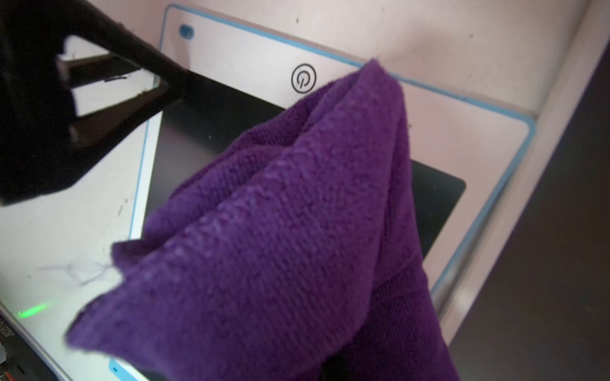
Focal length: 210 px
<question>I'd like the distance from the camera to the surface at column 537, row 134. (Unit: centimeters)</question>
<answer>9.0</answer>
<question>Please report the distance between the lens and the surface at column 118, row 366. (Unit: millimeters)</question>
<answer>198</answer>
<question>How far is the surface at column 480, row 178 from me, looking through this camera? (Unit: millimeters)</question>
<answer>98</answer>
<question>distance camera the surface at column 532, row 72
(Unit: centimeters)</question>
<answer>8.8</answer>
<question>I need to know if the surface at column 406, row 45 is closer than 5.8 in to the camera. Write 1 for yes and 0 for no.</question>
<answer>1</answer>
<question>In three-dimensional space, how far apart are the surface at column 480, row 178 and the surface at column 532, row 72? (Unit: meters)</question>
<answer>0.043</answer>
